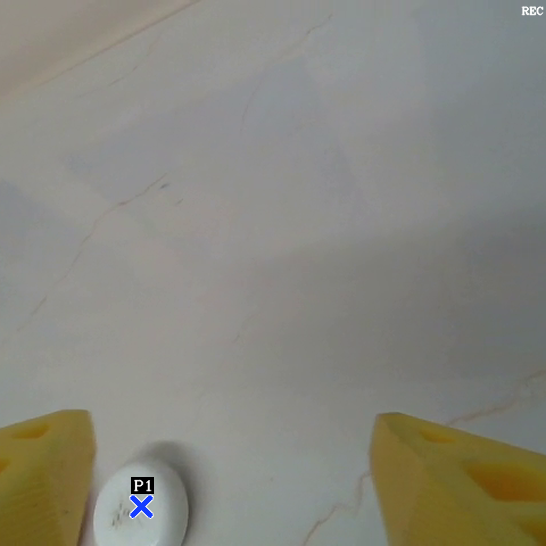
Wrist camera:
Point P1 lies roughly 14 cm from the fingertips.
